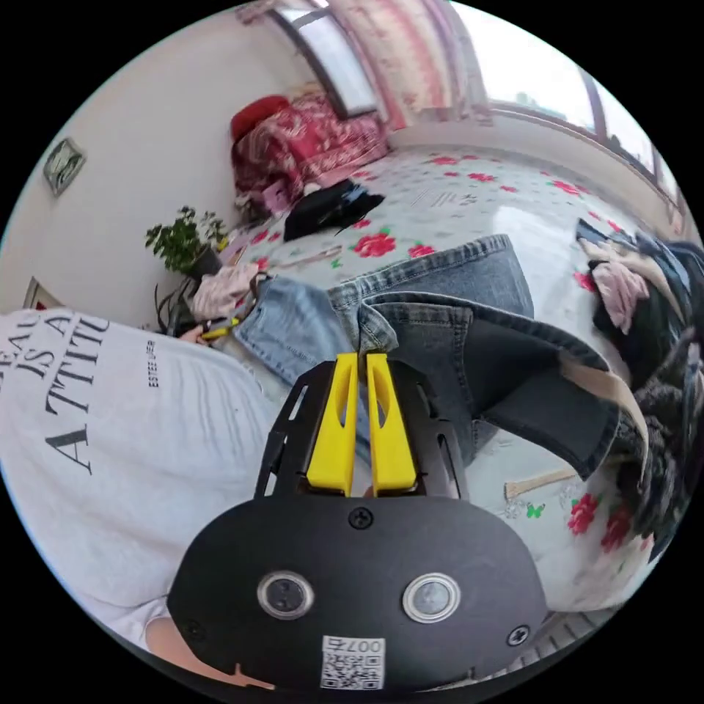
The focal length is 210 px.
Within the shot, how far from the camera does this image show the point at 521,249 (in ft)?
1.34

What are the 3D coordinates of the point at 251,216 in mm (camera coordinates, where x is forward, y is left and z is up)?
(1115, 695, 991)

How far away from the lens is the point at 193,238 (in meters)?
0.76

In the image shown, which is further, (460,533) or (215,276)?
(215,276)

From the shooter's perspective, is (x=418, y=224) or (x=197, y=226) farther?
(x=197, y=226)

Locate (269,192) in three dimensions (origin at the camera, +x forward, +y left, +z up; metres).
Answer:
(0.952, 0.511, 1.030)

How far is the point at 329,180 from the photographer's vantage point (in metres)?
1.01

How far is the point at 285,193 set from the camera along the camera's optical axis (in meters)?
1.01

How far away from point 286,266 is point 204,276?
51.1cm

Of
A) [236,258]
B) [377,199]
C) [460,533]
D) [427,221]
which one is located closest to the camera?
[460,533]

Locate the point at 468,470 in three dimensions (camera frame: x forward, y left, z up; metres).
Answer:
(0.263, -0.179, -0.168)

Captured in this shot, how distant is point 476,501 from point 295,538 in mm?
329

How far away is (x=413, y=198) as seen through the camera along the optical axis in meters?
0.68

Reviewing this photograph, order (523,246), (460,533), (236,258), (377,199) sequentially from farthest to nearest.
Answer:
(236,258), (377,199), (523,246), (460,533)

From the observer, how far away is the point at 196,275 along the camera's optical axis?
832 mm

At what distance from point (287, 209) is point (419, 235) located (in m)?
1.01

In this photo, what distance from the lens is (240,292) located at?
2.156 feet

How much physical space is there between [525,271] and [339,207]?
660 millimetres

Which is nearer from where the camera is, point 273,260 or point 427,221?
point 427,221

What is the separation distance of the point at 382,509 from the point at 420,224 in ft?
2.48

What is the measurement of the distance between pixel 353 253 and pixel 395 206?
341 mm

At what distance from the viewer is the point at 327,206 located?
68.8 centimetres

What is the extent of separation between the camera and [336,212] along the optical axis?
0.67 m
